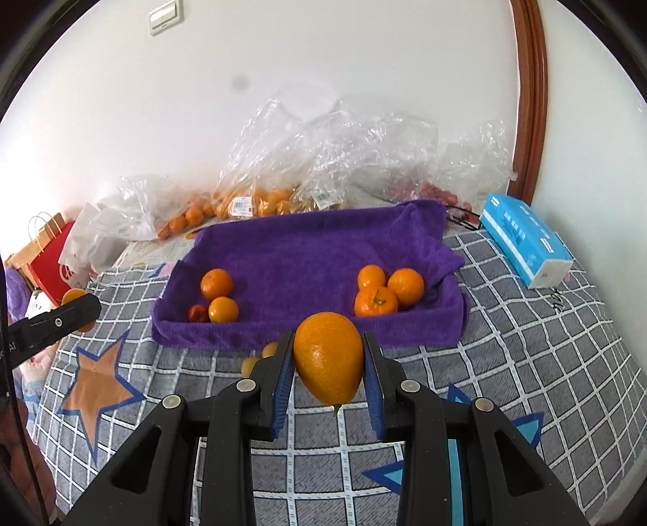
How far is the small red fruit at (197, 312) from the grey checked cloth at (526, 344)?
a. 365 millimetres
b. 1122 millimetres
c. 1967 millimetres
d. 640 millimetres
a
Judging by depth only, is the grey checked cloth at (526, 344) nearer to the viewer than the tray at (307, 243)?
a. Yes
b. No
a
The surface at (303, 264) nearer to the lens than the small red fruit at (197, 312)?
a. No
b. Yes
a
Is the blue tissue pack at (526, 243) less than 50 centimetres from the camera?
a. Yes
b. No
a
